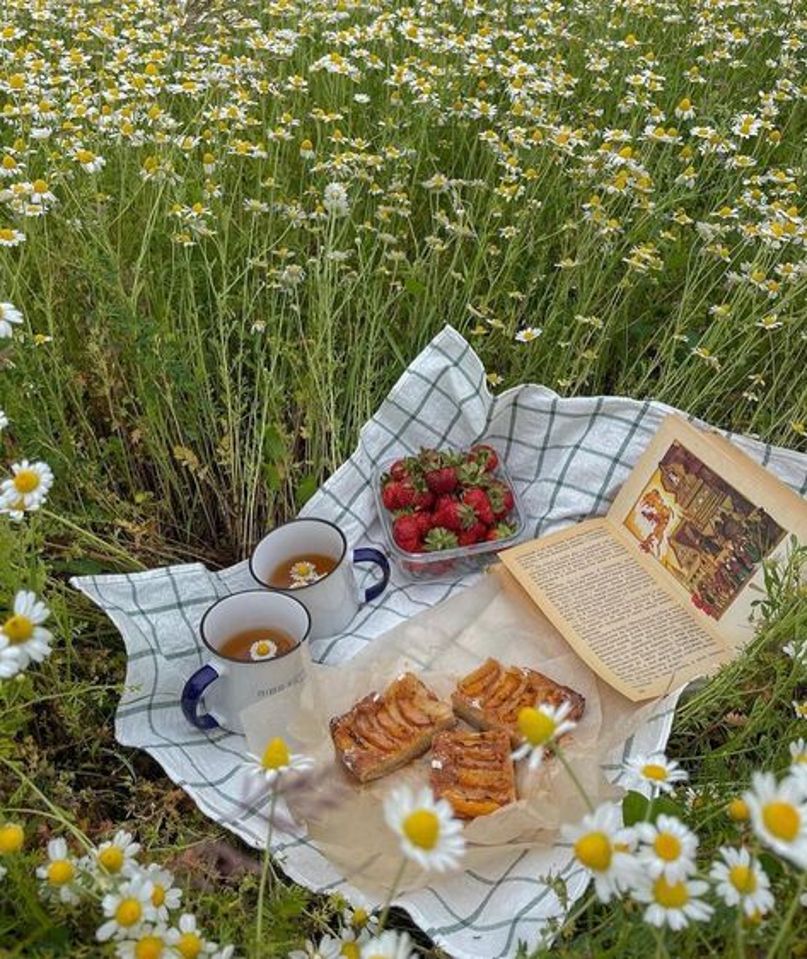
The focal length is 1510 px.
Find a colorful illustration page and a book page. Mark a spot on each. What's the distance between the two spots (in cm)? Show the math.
Colorful illustration page: pixel (708, 524), depth: about 126.9 cm
Book page: pixel (615, 610), depth: about 127.4 cm
Gap in the image plane: about 10.6 cm
Depth gap = 127.4 - 126.9 = 0.5 cm
Total distance = sqrt(gap in the image plane^2 + depth gap^2) = sqrt(10.6^2 + 0.5^2) = 10.6 cm
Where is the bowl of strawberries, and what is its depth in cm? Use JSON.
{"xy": [447, 509], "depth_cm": 131.6}
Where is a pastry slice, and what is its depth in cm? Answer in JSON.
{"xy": [509, 697], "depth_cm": 118.7}
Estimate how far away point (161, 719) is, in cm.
119.0
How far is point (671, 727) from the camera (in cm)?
115.1
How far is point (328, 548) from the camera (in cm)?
126.8
